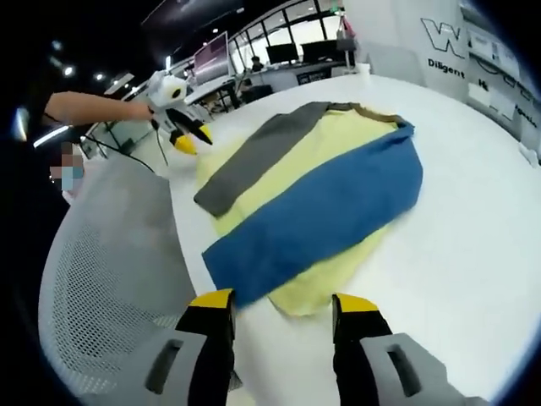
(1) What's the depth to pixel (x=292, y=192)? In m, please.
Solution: approximately 0.214 m
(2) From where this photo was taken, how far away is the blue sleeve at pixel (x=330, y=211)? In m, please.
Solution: approximately 0.179 m
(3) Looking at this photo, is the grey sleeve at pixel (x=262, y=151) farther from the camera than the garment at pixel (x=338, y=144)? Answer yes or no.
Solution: yes
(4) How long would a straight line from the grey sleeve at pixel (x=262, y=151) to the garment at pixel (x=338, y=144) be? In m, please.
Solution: approximately 0.136 m
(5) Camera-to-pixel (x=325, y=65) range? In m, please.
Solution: approximately 1.692 m
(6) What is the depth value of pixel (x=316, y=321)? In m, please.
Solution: approximately 0.126 m
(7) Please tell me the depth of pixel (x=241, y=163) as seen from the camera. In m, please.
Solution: approximately 0.303 m
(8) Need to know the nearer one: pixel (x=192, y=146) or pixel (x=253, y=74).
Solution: pixel (x=192, y=146)
